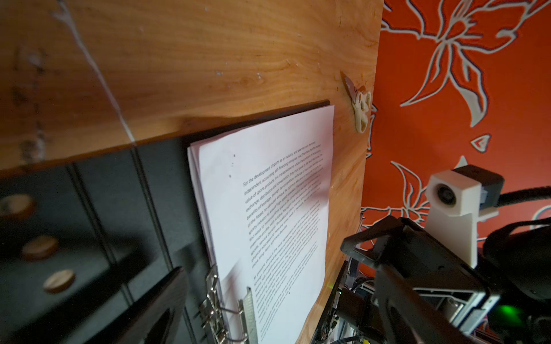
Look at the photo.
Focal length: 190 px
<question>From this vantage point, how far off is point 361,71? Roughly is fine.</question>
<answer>roughly 0.36 meters</answer>
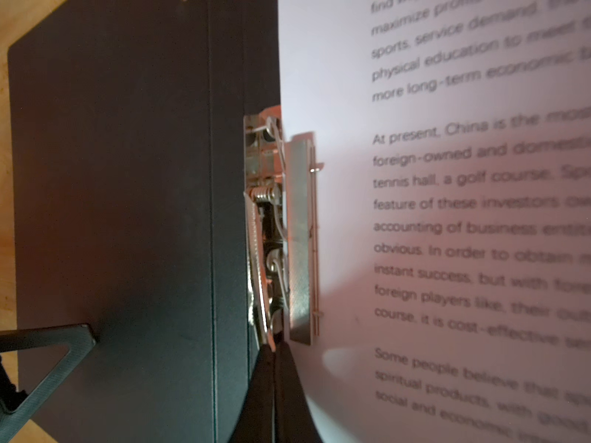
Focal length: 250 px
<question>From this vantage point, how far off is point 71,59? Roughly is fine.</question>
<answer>roughly 0.15 meters</answer>
